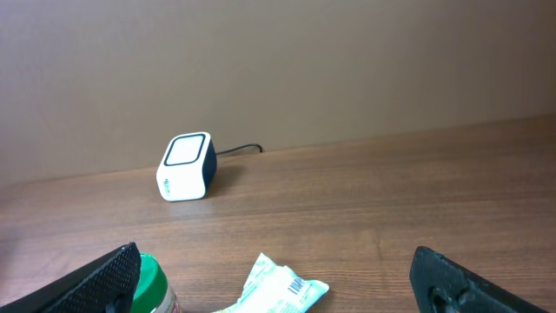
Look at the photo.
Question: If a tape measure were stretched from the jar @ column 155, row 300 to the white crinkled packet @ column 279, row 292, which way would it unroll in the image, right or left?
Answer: Right

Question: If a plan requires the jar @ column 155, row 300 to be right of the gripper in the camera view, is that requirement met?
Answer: No

